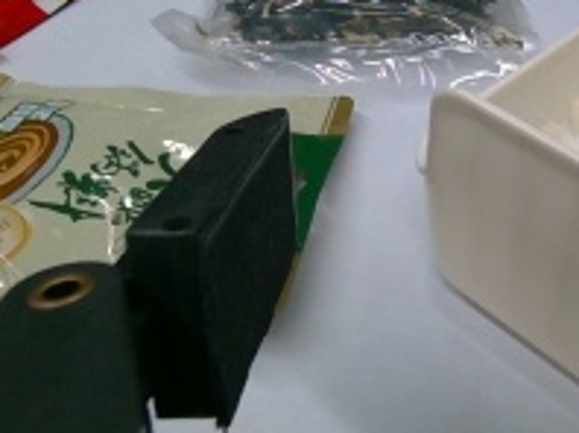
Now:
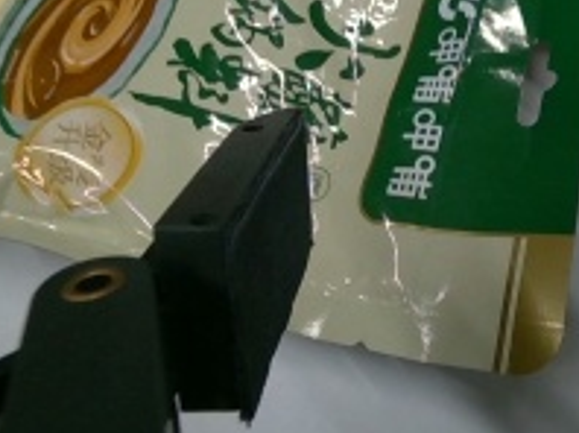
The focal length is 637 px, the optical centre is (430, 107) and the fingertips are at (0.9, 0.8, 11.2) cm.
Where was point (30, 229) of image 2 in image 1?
out of view
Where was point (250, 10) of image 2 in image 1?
[118, 156]
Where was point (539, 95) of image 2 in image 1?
[296, 191]
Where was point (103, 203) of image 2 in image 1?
out of view
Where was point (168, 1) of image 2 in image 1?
[61, 151]
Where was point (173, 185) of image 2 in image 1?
[53, 255]
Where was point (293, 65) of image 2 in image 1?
[144, 187]
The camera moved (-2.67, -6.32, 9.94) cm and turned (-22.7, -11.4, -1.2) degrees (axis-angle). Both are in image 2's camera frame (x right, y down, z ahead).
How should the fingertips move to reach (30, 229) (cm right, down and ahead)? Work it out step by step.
Match in image 1: out of view, so can't triangulate
Depth ≈ 14.3 cm
Right of the camera = (x − centre x) × depth / focal length = (30 − 430) × 14.3 / 637 = -9.0 cm
Down from the camera = (y − centre y) × depth / focal length = (229 − 107) × 14.3 / 637 = 2.7 cm
From the fingertips = (right, down, depth) − fingertips = (-9.0, 2.7, 14.3) − (0.9, 0.8, 11.2) = (-9.9, 1.9, 3.1) cm
Would the fingertips close on that exact spot? no
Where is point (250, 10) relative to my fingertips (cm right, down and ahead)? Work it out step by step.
Match in image 1: (118, 156)
Lens distortion: small
With the camera's turn undone = (118, 156) rotated by (22.7, 11.4, 1.2) degrees = (255, -104)
Parallax in y = -104 − 10 = -114 px
Pixels from centre = -104 − 107 = -211 px
Depth = (focal length × move down − pixels from centre × move ahead) / parallax = (637 × (-6.32) − (-211) × 9.94) / (-114) = (-4025.84 − (-2097.34)) / (-114) = -1928.5 / (-114) = 16.9 cm
Right of the camera = (x − centre x) × depth / focal length = (250 − 430) × 16.9 / 637 = -4.8 cm
Down from the camera = (y − centre y) × depth / focal length = (10 − 107) × 16.9 / 637 = -2.6 cm
From the fingertips = (right, down, depth) − fingertips = (-4.8, -2.6, 16.9) − (0.9, 0.8, 11.2) = (-5.7, -3.4, 5.7) cm
Would the fingertips close on that exact spot? no
